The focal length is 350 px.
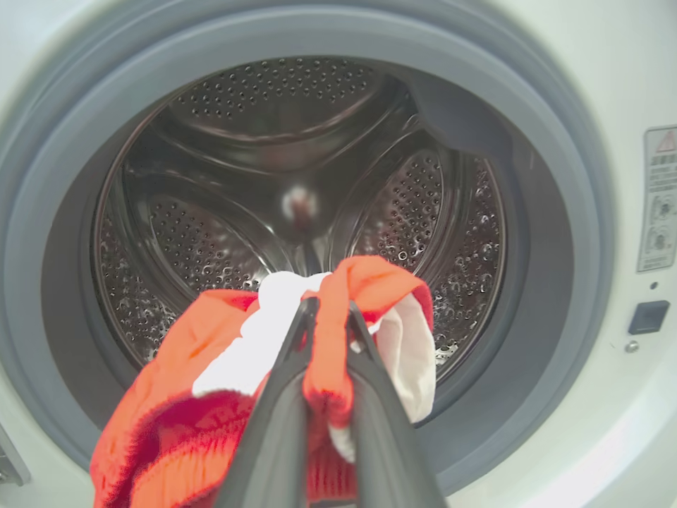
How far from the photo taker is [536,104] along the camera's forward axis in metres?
0.15

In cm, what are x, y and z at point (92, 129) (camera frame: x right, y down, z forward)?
(-9.1, -4.6, 12.4)

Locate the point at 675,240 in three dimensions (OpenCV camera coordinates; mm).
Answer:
(168, -7, 173)

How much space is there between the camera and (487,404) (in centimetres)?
22.9

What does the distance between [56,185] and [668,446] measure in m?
0.37

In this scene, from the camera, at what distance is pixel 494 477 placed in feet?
0.77

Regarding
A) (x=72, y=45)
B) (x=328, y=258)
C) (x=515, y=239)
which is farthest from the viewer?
(x=328, y=258)

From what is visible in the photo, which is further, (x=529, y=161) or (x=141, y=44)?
(x=529, y=161)

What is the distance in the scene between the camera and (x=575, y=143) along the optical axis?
0.515ft

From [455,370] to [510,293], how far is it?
73mm

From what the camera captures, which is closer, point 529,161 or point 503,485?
point 529,161

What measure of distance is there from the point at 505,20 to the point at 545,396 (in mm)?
200

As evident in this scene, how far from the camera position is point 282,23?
0.395ft

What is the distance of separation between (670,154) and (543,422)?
0.16 metres

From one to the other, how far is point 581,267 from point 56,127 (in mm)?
241

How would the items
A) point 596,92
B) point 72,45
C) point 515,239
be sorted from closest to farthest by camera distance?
point 72,45 < point 596,92 < point 515,239

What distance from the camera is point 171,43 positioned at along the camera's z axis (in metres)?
0.12

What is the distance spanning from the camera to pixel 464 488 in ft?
0.77

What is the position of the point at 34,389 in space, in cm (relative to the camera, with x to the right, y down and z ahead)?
(-15.4, 6.9, 16.1)

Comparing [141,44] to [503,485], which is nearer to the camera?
[141,44]

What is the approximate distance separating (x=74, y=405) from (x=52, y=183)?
0.12m

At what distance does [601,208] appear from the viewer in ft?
0.55

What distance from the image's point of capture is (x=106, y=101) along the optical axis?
0.12 meters
